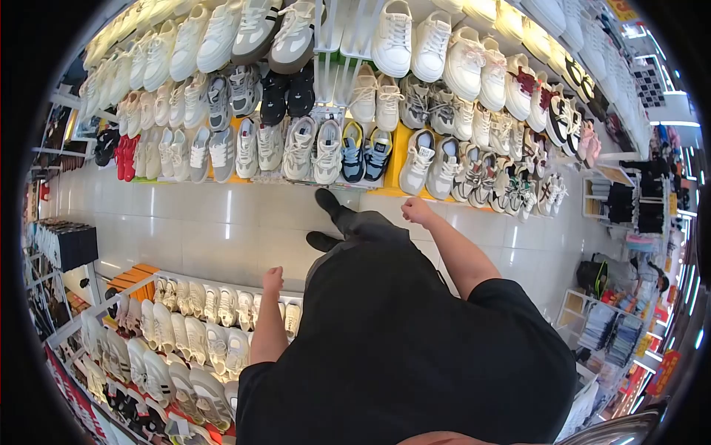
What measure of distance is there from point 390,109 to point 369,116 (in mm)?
81

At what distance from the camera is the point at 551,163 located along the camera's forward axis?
3.859 feet

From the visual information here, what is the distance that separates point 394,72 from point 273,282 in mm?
604

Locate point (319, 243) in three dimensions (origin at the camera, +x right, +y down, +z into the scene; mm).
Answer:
(-309, 37, 1389)

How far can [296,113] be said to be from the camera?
2.244ft

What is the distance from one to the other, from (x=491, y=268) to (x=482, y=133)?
70.8 centimetres

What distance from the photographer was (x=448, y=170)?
0.785 m

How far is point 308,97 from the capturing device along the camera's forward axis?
0.669 meters

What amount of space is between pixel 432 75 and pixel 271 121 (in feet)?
1.876

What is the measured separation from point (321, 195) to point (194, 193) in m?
1.459

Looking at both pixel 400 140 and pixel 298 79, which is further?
pixel 400 140

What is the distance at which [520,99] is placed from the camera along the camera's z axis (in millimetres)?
458

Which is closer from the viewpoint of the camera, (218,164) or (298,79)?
(298,79)

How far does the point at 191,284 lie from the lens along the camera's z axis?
3.745 ft

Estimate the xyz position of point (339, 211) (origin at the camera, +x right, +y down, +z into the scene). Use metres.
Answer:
(-0.162, -0.142, 1.226)

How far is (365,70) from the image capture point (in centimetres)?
65.9

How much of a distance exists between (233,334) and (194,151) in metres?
0.789

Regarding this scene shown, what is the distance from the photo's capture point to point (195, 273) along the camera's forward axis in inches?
58.72

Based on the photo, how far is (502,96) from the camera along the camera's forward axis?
0.460 m

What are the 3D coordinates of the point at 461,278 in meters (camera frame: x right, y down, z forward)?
(0.179, 0.079, 0.411)

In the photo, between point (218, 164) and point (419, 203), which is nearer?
point (419, 203)
